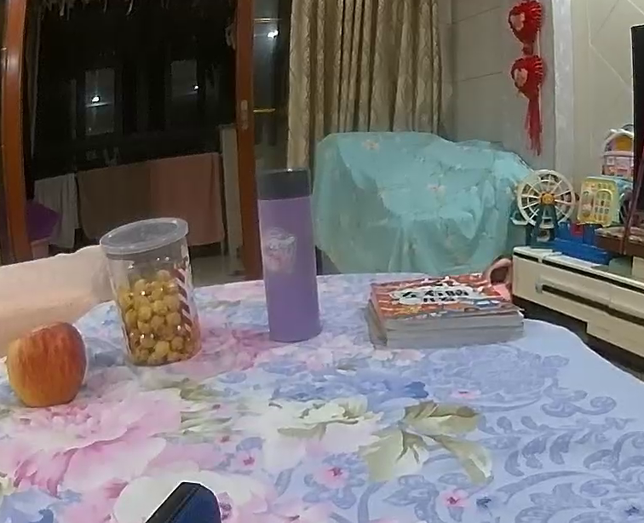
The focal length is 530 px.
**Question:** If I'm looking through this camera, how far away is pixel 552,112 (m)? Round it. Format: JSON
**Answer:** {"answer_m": 2.1}

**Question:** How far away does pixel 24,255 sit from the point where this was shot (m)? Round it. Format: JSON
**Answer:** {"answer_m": 2.6}

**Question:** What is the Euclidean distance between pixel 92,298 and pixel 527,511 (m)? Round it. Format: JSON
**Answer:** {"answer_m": 1.6}

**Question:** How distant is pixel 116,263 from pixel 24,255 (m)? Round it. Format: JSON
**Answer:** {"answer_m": 2.5}

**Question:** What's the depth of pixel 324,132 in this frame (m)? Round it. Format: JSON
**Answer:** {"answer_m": 2.8}

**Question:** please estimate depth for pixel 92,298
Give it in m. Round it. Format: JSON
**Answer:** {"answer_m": 1.6}

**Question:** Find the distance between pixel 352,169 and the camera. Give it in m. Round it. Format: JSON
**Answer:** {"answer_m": 2.5}

